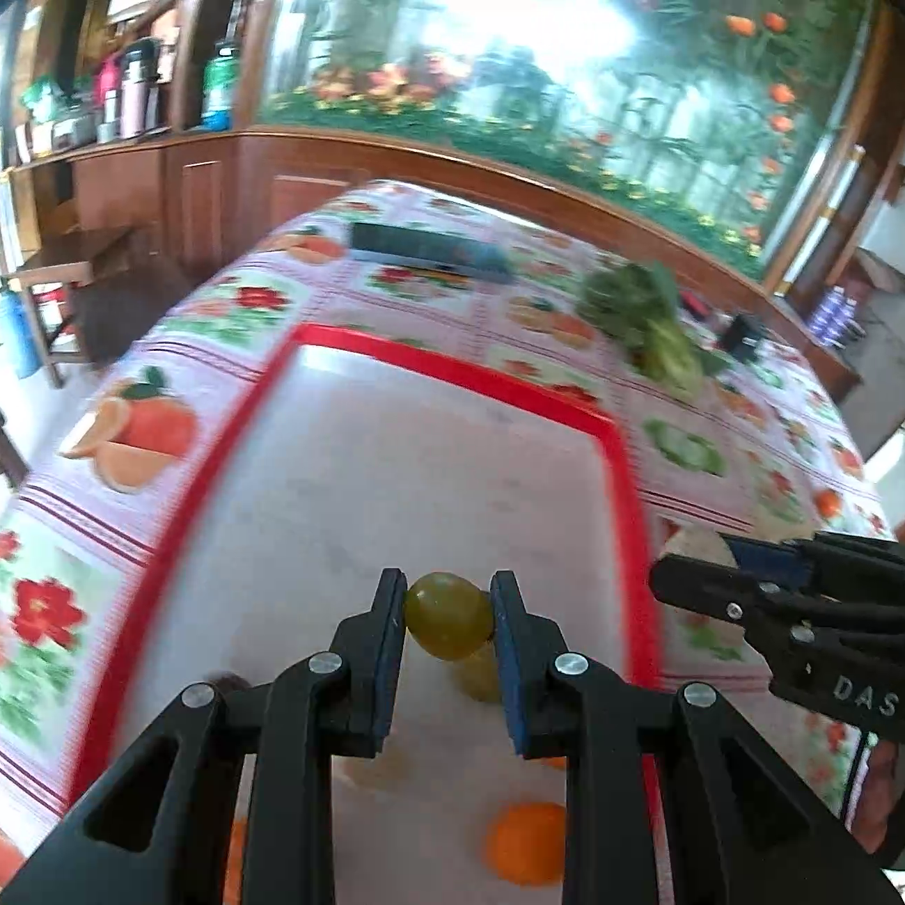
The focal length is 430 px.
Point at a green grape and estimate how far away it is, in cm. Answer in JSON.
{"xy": [447, 614], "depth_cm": 10.7}
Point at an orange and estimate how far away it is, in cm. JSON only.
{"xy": [122, 466], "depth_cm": 16.4}
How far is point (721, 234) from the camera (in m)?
1.04
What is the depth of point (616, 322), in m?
0.37
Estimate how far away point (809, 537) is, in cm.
28.9
